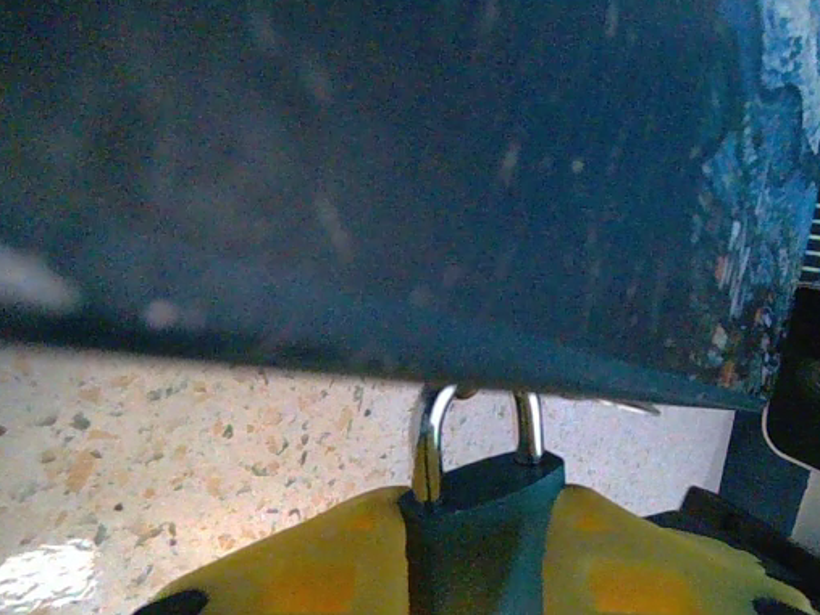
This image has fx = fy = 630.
<question>How far from the camera would you say the padlock is? (in cm) Tell me briefly.</question>
<answer>Somewhere near 7.9 centimeters.</answer>
<question>quick one: wrist camera frame, up or down for the fingers to point at the padlock
Tell me briefly.</question>
<answer>Direction: up.</answer>
